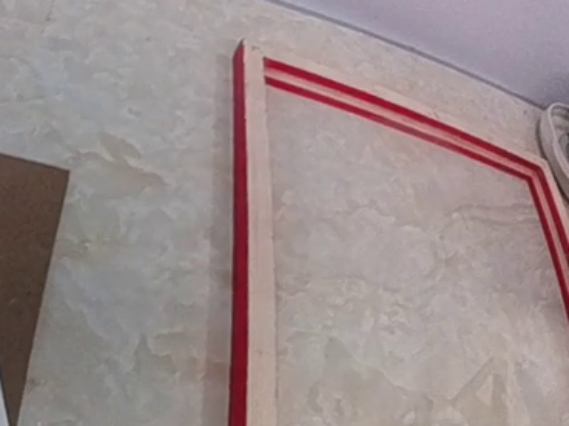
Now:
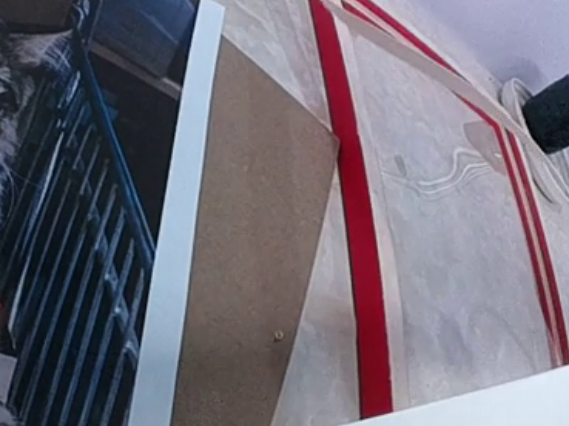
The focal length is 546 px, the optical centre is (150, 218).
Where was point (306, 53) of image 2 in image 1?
[224, 194]
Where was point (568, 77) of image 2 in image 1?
out of view
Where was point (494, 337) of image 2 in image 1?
out of view
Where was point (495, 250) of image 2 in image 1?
[518, 357]
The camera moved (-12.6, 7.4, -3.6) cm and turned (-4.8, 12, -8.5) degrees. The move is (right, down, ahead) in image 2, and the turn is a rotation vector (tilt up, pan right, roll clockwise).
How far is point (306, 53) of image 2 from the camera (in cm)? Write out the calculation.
In image 1: (224, 194)
Lens distortion: too large to triangulate
Depth ≈ 35.1 cm
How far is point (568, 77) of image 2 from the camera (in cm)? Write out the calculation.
In image 1: out of view, so can't triangulate
Depth ≈ 56.8 cm
